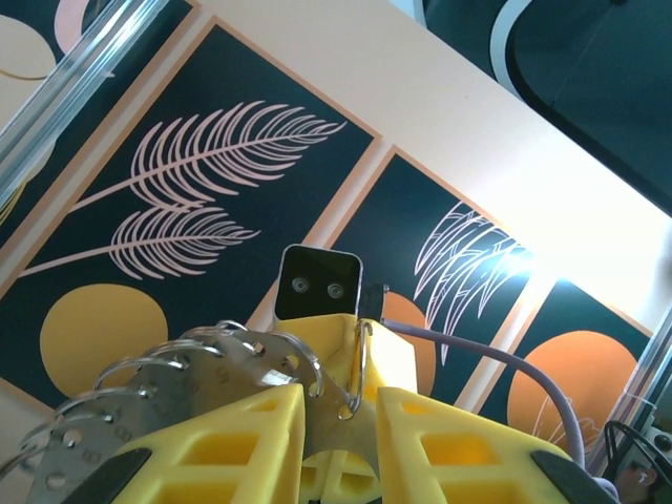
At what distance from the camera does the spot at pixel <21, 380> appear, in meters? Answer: Roughly 0.588 meters from the viewpoint.
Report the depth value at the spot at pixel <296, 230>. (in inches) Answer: 25.6 inches from the camera.
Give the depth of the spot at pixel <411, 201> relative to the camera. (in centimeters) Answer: The camera is 67.4 centimeters from the spot at pixel <411, 201>.
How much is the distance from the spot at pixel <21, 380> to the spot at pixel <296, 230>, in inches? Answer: 17.7 inches or so.
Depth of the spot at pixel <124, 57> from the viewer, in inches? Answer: Looks like 24.7 inches.
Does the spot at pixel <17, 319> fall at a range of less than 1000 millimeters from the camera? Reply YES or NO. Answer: YES.
